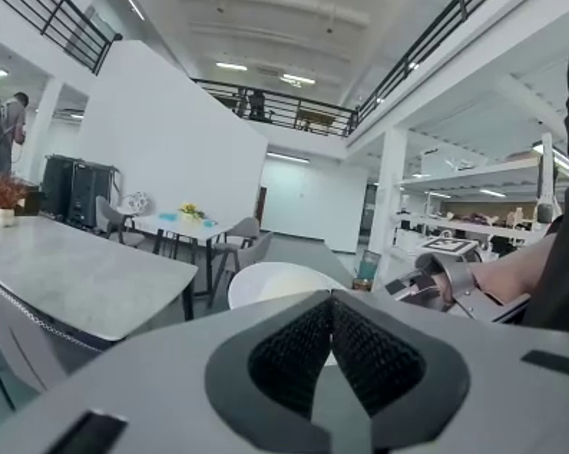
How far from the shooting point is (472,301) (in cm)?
17.9

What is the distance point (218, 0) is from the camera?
3.98 m

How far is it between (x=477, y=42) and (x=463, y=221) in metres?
1.44

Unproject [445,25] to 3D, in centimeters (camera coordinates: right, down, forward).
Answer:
(173.3, -223.6, 132.9)

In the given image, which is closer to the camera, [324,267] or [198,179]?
[198,179]

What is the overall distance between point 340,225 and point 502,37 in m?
5.51

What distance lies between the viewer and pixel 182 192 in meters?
3.49

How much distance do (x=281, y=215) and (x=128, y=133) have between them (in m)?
4.04

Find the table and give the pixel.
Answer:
[65, 269]

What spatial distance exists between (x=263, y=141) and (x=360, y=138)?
1.96 meters

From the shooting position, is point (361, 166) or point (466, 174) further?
point (361, 166)

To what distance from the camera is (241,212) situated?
357.5cm

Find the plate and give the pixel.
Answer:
(274, 282)

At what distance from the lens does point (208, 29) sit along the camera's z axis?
5226mm

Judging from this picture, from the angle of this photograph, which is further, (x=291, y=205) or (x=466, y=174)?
(x=291, y=205)

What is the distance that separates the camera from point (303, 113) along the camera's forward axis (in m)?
4.87

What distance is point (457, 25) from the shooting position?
3.797ft

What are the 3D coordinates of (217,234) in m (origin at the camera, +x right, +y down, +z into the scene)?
(-0.563, 0.068, 1.847)

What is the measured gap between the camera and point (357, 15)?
3.67m
